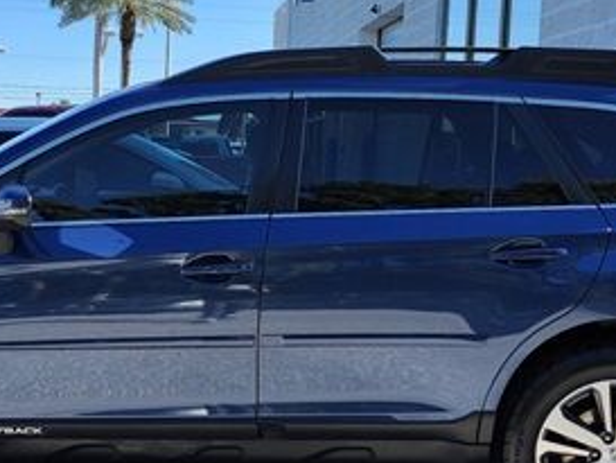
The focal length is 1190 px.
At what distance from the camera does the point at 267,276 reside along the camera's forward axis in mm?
4147

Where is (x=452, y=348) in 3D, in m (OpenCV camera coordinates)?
(0.50, 0.41, 4.20)

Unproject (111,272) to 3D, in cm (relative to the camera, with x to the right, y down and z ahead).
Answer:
(-69, 14, 413)

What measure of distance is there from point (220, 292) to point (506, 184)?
1.10 m

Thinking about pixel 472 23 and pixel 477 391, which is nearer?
pixel 477 391

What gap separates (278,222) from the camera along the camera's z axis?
423cm

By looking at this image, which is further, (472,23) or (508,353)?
(472,23)

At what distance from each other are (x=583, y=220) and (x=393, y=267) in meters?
0.69

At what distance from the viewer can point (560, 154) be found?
14.2 feet

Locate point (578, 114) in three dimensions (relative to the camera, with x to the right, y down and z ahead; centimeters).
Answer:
(97, -42, 440)

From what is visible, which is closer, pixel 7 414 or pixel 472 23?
pixel 7 414

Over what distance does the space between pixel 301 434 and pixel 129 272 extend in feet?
2.76

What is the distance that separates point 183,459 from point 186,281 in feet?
2.21

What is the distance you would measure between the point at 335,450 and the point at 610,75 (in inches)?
67.4

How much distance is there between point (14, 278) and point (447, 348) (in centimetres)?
154

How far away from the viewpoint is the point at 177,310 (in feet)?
13.6

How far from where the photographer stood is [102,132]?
4317 millimetres

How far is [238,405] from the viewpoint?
418 centimetres

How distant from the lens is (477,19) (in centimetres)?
1436

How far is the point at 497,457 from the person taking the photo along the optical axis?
432 centimetres

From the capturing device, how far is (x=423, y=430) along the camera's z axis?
4226 mm
